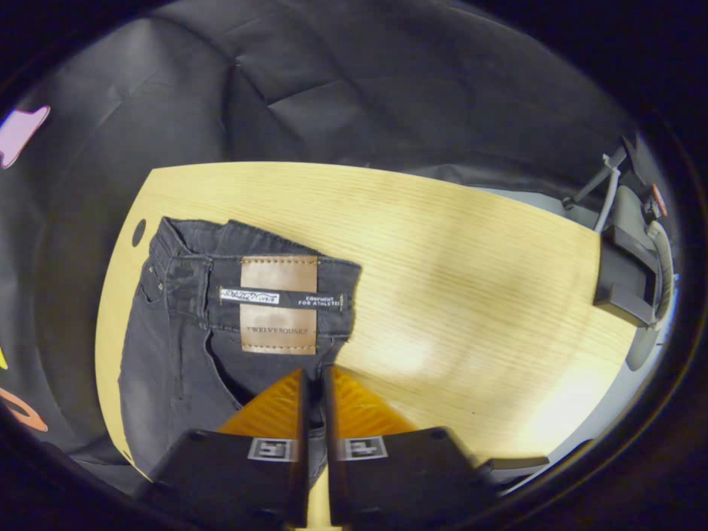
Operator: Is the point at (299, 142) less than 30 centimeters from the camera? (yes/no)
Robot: no
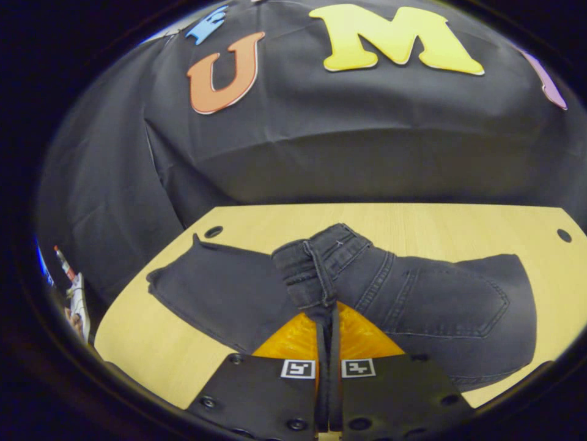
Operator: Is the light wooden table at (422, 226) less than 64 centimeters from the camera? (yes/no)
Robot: yes
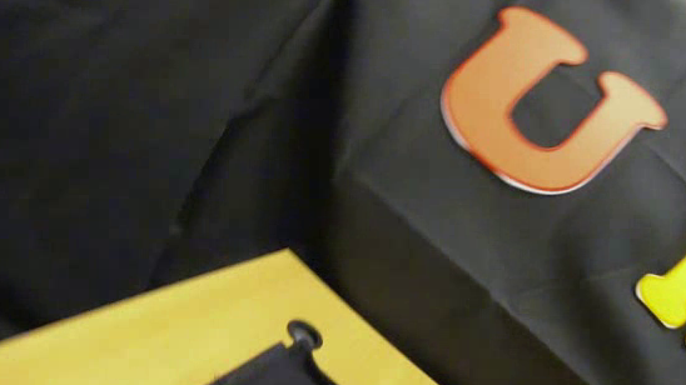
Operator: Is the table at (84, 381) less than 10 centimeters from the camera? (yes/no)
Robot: no
